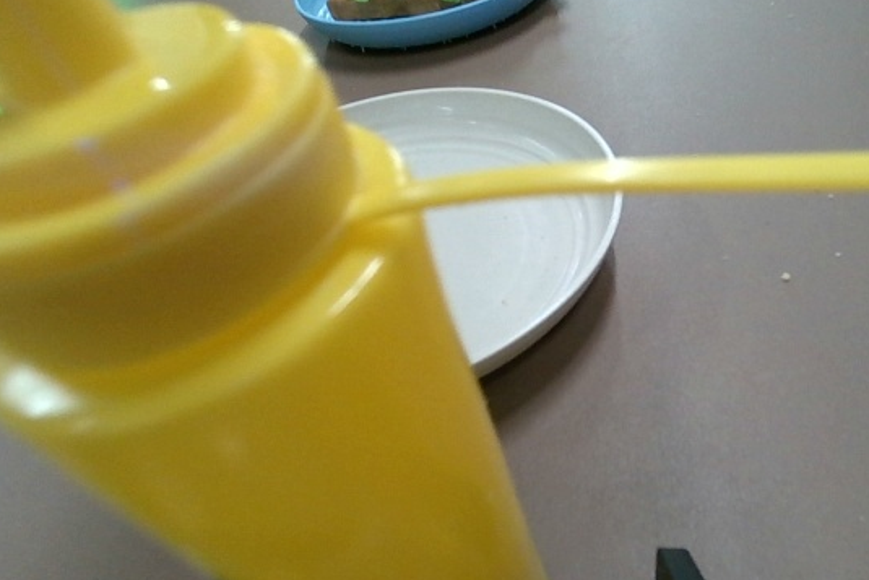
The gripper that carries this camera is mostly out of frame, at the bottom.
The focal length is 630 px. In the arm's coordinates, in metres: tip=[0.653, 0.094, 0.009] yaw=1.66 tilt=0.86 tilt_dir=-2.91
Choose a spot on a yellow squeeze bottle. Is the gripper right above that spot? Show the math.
Yellow squeeze bottle: at (239, 361)
Going straight down, the gripper lands at: (477, 561)
Error right in the picture ≈ 0.006 m (measured in the arm's xy plane; from this camera angle, the point appears left of the landing spot)
Error up in the picture ≈ -0.032 m (measured in the arm's xy plane; from this camera angle, the point appears above the landing spot)
Picture right, in the arm's axes = (cos(yaw), sin(yaw)) = (cos(1.66), sin(1.66)) = (-0.089, 0.996)
Picture up, in the arm's axes = (-sin(yaw), cos(yaw)) = (-0.996, -0.089)
Move = error right × picture right + error up × picture up = 0.006 × (-0.089, 0.996) + (-0.032) × (-0.996, -0.089) = (0.031, 0.009) m
New position = tip + move = (0.653, 0.094) + (0.031, 0.009) = (0.684, 0.103) m
Length of the move = √(0.031² + 0.009²) = 0.032 m
Lined up (within 0.02 m)? 0.032 ≥ 0.02, so no
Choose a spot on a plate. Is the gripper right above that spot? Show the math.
Plate: at (517, 260)
Going straight down, the gripper lands at: (477, 561)
Error right in the picture ≈ 0.011 m
Error up in the picture ≈ 0.124 m
Picture right, in the arm's axes = (cos(yaw), sin(yaw)) = (cos(1.66), sin(1.66)) = (-0.089, 0.996)
Picture up, in the arm's axes = (-sin(yaw), cos(yaw)) = (-0.996, -0.089)
Move = error right × picture right + error up × picture up = 0.011 × (-0.089, 0.996) + 0.124 × (-0.996, -0.089) = (-0.124, 0.000) m
New position = tip + move = (0.653, 0.094) + (-0.124, 0.000) = (0.529, 0.094) m
Length of the move = √((-0.124)² + 0.000²) = 0.124 m
Lined up (within 0.02 m)? 0.124 ≥ 0.02, so no
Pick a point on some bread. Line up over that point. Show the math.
Bread: at (382, 5)
Going straight down, the gripper lands at: (477, 561)
Error right in the picture ≈ -0.083 m
Error up in the picture ≈ 0.416 m
Picture right, in the arm's axes = (cos(yaw), sin(yaw)) = (cos(1.66), sin(1.66)) = (-0.089, 0.996)
Picture up, in the arm's axes = (-sin(yaw), cos(yaw)) = (-0.996, -0.089)
Move = error right × picture right + error up × picture up = -0.083 × (-0.089, 0.996) + 0.416 × (-0.996, -0.089) = (-0.407, -0.120) m
New position = tip + move = (0.653, 0.094) + (-0.407, -0.120) = (0.246, -0.026) m
Length of the move = √((-0.407)² + (-0.120)²) = 0.424 m
Lined up already (within 0.02 m)? 0.424 ≥ 0.02, so no
